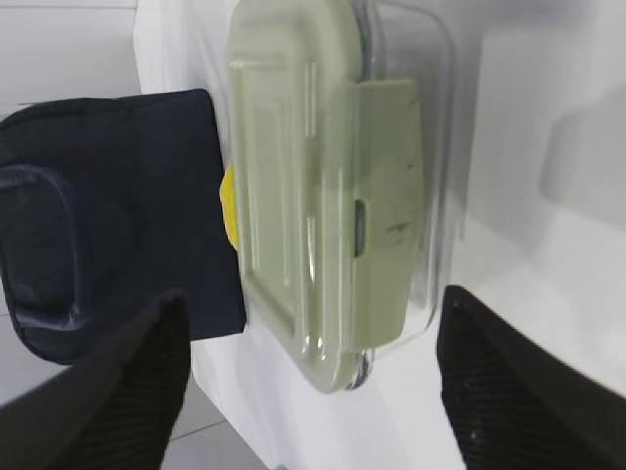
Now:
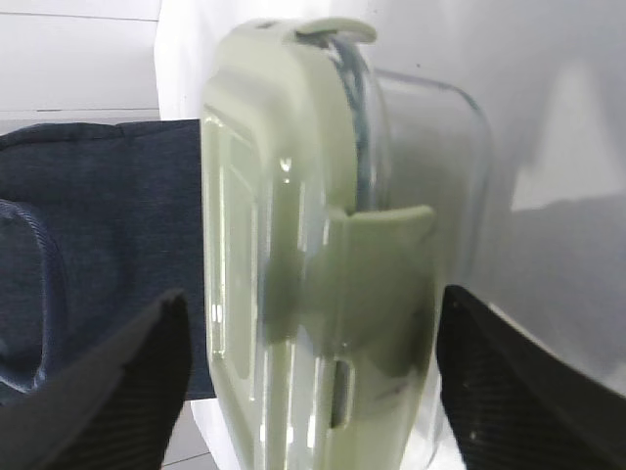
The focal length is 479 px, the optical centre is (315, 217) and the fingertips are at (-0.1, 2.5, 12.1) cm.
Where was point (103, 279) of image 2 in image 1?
[119, 232]
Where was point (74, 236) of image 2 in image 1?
[93, 195]
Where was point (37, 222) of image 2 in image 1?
[60, 183]
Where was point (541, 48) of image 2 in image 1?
out of view
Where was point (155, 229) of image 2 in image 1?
[160, 188]
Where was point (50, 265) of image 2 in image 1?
[76, 218]
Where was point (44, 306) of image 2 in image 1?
[74, 252]
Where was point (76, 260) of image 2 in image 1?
[97, 216]
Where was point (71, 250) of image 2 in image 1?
[92, 206]
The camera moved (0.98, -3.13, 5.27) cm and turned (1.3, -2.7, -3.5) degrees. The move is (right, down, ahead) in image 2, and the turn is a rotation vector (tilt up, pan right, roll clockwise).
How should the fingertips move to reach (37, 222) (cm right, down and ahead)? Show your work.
Same point in image 1: (60, 183)
Lens distortion: small
Corrected for the turn = (60, 183) rotated by (-1.3, 2.7, 3.5) degrees = (91, 180)
Shift in x = 91 − 37 = 54 px
Pixels from centre = 91 − 315 = -224 px
Depth = (focal length × move right − pixels from centre × move ahead) ÷ shift = (479 × 0.98 − (-224) × 5.27) ÷ 54 = (469.42 − (-1180.48)) ÷ 54 = 1649.9 ÷ 54 = 30.6 cm
Right of the camera ≈ -17.5 cm
Down from the camera ≈ 0.3 cm
Offset = (right, down, depth) − fingertips = (-17.5, 0.3, 30.6) − (-0.1, 2.5, 12.1) = (-17.4, -2.2, 18.5) cm
If I closed now, would that point be between the fingertips? no
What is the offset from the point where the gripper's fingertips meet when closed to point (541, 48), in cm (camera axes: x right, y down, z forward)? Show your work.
Same point in image 1: out of view, so can't triangulate
Depth by eye ≈ 11.6 cm
Right of the camera = (x − centre x) × depth ÷ focal length = (541 − 315) × 11.6 ÷ 479 = 5.5 cm
Down from the camera = (y − centre y) × depth ÷ focal length = (48 − 217) × 11.6 ÷ 479 = -4.1 cm
Offset = (right, down, depth) − fingertips = (5.5, -4.1, 11.6) − (-0.1, 2.5, 12.1) = (5.6, -6.6, -0.5) cm
If I closed now, would that point be between the fingertips? no
